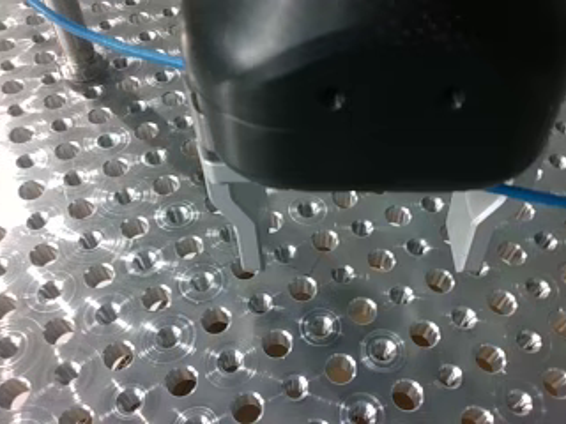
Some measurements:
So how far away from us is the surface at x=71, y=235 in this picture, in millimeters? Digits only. 182
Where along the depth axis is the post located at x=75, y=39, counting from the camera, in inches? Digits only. 8.4
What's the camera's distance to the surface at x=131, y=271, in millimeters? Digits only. 174
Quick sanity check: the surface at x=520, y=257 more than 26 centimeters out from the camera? No.
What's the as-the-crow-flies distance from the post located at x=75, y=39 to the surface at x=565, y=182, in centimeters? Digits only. 19.3
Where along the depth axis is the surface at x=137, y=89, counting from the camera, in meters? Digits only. 0.224
